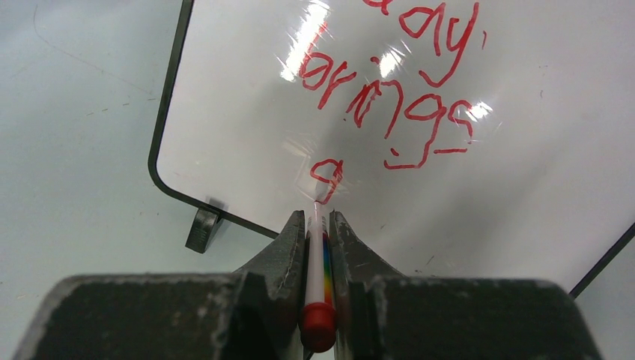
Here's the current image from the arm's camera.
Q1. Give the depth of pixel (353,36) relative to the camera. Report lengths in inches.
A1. roughly 6.8in

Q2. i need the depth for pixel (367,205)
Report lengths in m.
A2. roughly 0.206m

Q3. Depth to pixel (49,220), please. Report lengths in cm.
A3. roughly 21.3cm

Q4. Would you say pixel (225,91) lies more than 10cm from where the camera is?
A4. yes

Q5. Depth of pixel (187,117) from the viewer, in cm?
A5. roughly 19.7cm

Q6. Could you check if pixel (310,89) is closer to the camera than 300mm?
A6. yes

